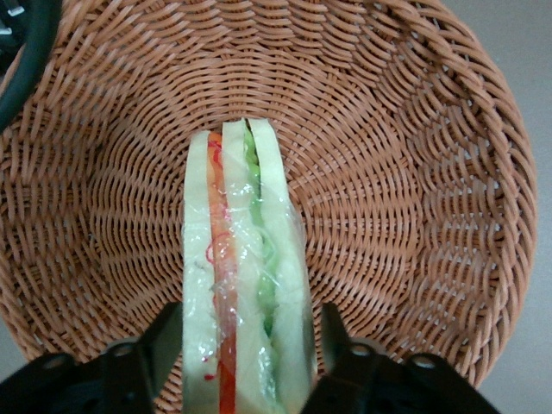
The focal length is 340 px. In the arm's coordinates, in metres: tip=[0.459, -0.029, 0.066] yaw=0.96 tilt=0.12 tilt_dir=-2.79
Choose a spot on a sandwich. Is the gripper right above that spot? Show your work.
Sandwich: pixel (242, 285)
Spot straight below the gripper: (253, 318)
Error right in the image ≈ 0.002 m
Error up in the image ≈ 0.028 m
Image right, in the arm's axes = (cos(yaw), sin(yaw)) = (cos(0.96), sin(0.96)) = (0.574, 0.819)
Image up, in the arm's axes = (-sin(yaw), cos(yaw)) = (-0.819, 0.574)
Move = error right * image right + error up * image up = 0.002 * (0.574, 0.819) + 0.028 * (-0.819, 0.574) = (-0.022, 0.018) m
Goal = tip + move = (0.459, -0.029) + (-0.022, 0.018) = (0.437, -0.011) m
Length of the move = sqrt((-0.022)^2 + 0.018^2) = 0.028 m
Lined up (within 0.02 m)? 0.028 >= 0.02, so no
